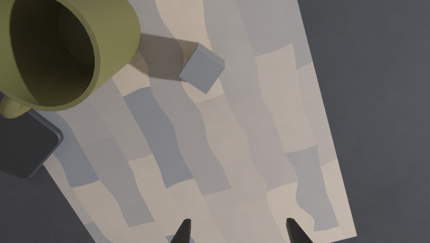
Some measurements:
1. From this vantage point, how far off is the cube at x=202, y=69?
9 inches
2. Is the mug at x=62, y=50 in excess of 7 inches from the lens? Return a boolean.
true
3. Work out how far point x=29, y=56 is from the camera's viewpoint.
8 inches
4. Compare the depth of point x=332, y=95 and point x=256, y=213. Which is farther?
point x=256, y=213
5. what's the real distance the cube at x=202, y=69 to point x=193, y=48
1 inch
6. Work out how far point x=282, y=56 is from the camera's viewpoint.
10 inches
